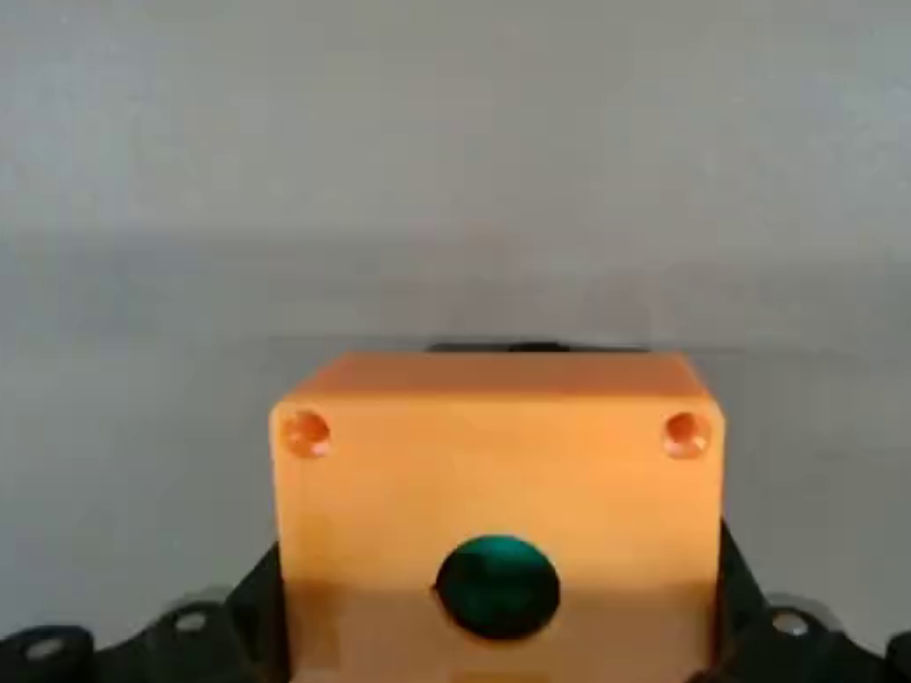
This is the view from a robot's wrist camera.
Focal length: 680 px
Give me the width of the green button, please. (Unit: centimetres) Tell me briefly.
The real-world width of the green button is close to 2.1 cm.

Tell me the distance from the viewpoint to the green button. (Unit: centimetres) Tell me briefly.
The camera sees the green button at a depth of 12.1 cm.

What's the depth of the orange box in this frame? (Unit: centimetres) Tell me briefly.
Relative to the camera, the orange box sits at a depth of 11.5 cm.

